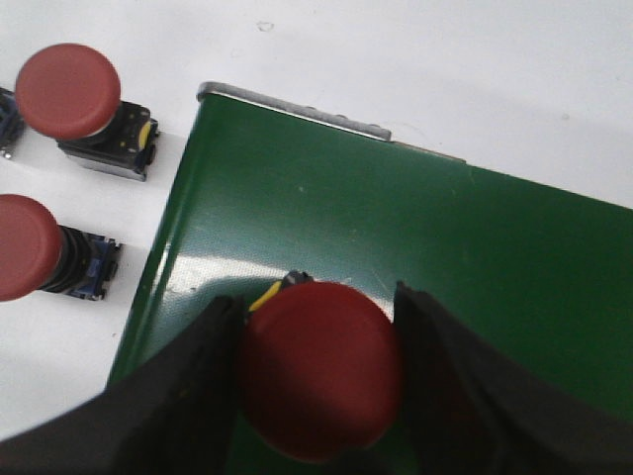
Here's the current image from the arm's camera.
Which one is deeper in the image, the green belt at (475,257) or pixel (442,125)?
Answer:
My answer is pixel (442,125).
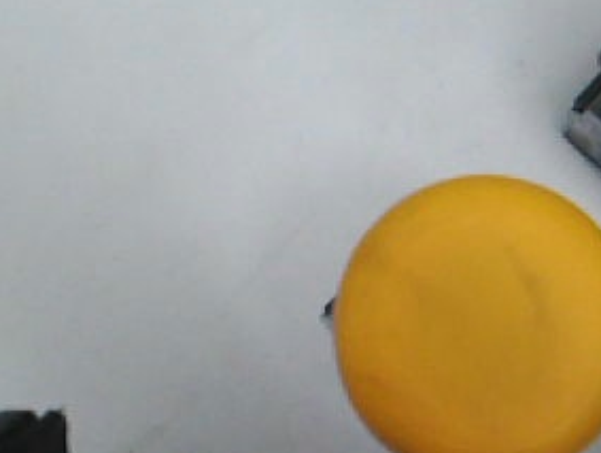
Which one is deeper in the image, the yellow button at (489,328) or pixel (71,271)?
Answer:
My answer is pixel (71,271).
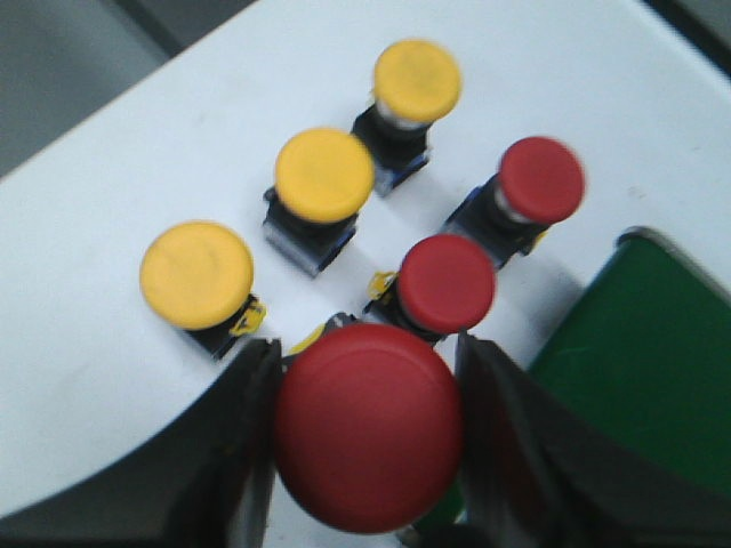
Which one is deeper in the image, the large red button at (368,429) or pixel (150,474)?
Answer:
My answer is the large red button at (368,429).
